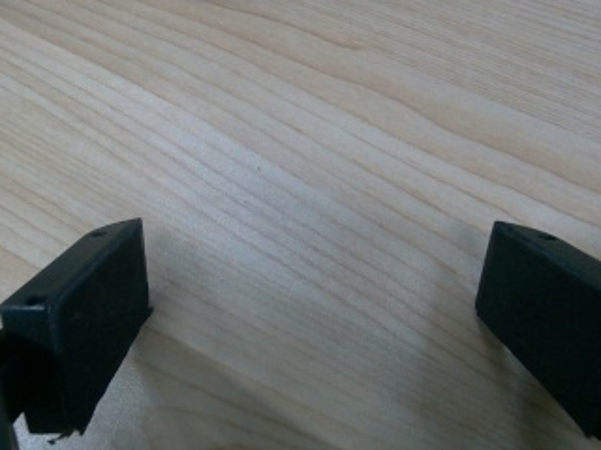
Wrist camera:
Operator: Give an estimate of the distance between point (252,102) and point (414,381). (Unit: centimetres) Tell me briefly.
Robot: I'd say 9.3 cm.
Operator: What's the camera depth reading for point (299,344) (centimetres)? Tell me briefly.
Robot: Close to 9.6 cm.
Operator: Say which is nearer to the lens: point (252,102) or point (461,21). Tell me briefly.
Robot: Point (252,102) is nearer the lens.
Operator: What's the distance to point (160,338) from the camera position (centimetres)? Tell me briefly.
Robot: It's about 9.4 cm away.
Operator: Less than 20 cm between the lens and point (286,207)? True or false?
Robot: True
